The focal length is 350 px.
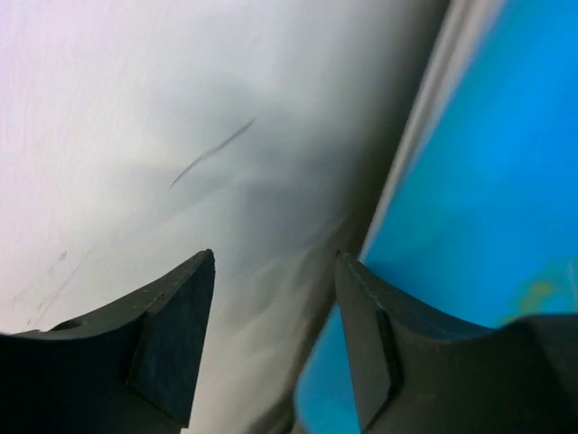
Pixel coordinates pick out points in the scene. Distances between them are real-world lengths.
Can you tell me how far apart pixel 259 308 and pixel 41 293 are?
0.649 feet

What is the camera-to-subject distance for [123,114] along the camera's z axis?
0.539 ft

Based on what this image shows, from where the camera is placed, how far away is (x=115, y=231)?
0.609 ft

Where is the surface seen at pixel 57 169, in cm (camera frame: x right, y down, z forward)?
(-10.0, -2.0, 15.0)

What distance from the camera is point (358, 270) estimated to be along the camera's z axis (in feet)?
0.39

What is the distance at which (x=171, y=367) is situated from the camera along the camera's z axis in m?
0.10

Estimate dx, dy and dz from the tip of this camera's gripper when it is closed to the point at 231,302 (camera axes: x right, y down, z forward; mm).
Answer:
(-45, 53, 150)

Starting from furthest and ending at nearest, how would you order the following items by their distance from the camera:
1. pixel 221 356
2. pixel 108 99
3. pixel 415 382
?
pixel 221 356 → pixel 108 99 → pixel 415 382

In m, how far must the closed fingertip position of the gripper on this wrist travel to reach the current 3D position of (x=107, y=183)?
0.09

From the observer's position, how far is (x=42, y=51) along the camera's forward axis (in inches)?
5.09

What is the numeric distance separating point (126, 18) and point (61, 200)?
8.4cm

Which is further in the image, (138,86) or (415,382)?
(138,86)

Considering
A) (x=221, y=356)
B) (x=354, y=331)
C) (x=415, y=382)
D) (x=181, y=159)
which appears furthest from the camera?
(x=221, y=356)

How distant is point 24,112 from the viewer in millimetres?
132

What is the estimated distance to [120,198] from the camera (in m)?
0.18

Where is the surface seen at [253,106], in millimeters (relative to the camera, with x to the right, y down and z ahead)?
(-24, -69, 220)

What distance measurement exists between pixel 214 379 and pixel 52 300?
0.20 m

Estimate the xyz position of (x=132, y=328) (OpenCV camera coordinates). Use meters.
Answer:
(-0.034, 0.023, 0.074)

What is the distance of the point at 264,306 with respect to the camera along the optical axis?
1.124 ft

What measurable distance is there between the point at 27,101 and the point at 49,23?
3.0 centimetres

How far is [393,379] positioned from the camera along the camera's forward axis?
72 mm

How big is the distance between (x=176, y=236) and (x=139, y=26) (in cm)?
11.8

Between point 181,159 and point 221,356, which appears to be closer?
point 181,159

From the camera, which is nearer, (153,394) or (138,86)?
(153,394)

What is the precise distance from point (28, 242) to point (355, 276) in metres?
0.14

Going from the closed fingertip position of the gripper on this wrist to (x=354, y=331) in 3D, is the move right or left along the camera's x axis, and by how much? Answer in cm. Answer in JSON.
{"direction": "right", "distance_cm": 2.7}

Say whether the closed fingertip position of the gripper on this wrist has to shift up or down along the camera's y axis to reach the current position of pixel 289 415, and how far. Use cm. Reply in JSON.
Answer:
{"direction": "down", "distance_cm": 24.1}
